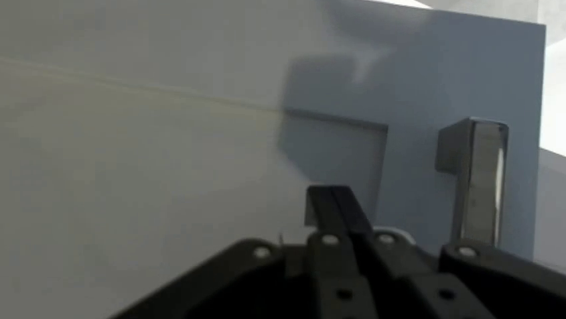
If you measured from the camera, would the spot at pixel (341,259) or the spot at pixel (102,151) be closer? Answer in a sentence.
Comparing the spot at pixel (341,259) and the spot at pixel (102,151), the smaller distance from the camera belongs to the spot at pixel (341,259).
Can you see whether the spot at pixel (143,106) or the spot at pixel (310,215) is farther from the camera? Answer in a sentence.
From the camera's viewpoint, the farther of the spot at pixel (143,106) and the spot at pixel (310,215) is the spot at pixel (143,106).
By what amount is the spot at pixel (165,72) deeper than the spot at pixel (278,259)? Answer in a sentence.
Seen from the camera, the spot at pixel (165,72) lies further off than the spot at pixel (278,259) by about 0.094 m.
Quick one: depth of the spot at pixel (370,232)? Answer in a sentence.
Seen from the camera, the spot at pixel (370,232) lies at a depth of 0.134 m.
